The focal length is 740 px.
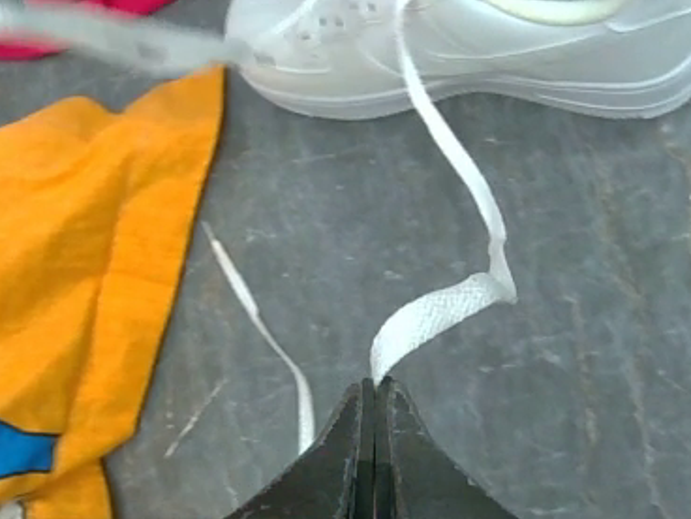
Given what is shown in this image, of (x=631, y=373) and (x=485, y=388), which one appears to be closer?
(x=631, y=373)

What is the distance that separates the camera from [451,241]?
414 millimetres

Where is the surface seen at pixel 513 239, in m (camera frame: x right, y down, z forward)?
(0.091, -0.010, 0.397)

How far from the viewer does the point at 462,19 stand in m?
0.329

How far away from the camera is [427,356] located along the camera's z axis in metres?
0.407

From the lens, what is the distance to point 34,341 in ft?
1.487

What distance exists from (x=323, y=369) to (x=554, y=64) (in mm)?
212

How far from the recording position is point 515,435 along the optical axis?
374 mm

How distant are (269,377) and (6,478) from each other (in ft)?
0.529

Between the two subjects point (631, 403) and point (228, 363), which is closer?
point (631, 403)

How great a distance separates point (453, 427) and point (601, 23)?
0.212 m

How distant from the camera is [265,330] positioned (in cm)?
45.7

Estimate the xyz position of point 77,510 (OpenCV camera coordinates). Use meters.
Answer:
(-0.166, 0.156, 0.454)

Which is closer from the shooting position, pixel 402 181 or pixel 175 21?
pixel 402 181

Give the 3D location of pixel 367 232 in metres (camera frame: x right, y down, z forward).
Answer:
(0.013, -0.016, 0.440)

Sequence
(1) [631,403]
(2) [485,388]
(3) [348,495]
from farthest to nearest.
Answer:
1. (2) [485,388]
2. (1) [631,403]
3. (3) [348,495]

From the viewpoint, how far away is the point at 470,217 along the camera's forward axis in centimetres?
41.1

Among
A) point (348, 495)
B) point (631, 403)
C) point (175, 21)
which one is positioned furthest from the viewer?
point (175, 21)

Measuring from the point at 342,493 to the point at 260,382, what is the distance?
371mm

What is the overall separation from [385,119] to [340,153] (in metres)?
0.035

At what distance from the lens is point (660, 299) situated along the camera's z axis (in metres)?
0.355

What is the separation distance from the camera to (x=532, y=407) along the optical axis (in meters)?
0.373

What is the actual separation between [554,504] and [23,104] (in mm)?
510
